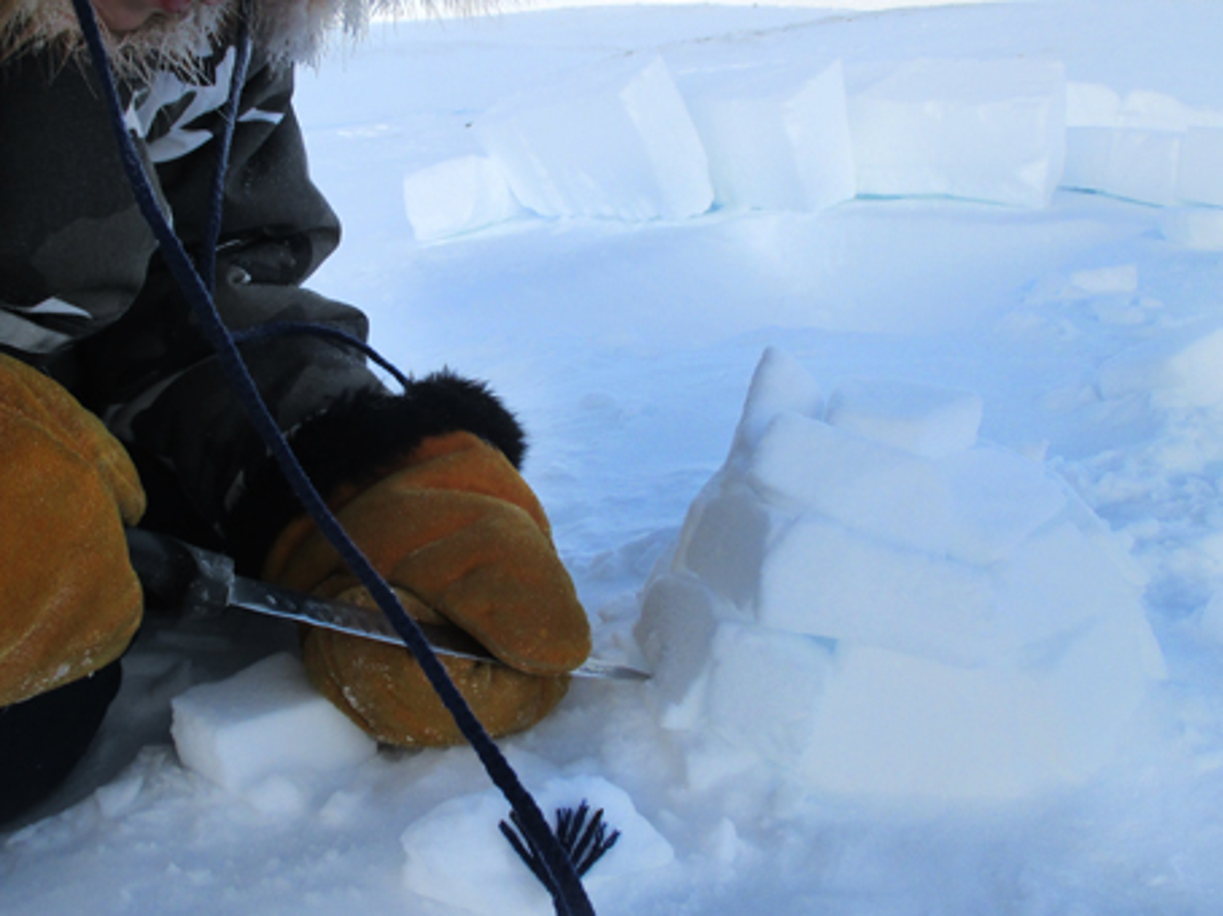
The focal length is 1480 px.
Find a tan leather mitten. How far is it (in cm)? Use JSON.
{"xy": [448, 580], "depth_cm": 79.8}
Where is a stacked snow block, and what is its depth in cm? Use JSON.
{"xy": [895, 604], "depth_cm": 79.4}
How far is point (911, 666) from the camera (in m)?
0.799
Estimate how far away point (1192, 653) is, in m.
0.883
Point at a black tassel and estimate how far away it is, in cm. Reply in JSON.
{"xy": [569, 839], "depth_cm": 72.7}
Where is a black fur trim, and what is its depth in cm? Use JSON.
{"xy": [367, 448], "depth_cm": 87.1}
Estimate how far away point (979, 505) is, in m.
0.843
